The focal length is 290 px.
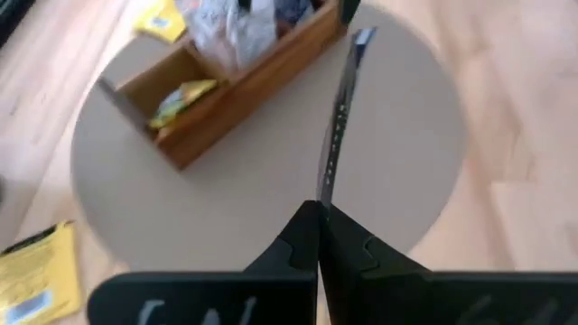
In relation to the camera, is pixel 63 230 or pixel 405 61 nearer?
pixel 63 230

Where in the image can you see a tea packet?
(339,117)

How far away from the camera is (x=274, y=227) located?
0.766 ft

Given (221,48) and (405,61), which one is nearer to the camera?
(221,48)

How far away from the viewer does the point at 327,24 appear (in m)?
0.29

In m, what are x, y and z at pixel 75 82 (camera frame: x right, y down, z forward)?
(-0.240, -0.092, 0.322)

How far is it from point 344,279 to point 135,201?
9.15 inches

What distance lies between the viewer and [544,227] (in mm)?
223

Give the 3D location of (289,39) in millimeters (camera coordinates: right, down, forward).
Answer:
(-2, -114, 265)

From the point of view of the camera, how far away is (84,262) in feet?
0.75

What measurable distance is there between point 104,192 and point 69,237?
0.04 metres

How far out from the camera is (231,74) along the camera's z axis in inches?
9.75

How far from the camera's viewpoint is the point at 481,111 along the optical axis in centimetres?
27.6

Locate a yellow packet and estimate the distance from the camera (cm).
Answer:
(181, 97), 25.1 cm

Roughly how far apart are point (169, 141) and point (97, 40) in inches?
9.13

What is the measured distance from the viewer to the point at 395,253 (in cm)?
6.7

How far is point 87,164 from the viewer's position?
10.63 inches

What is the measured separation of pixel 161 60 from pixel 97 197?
13.4cm
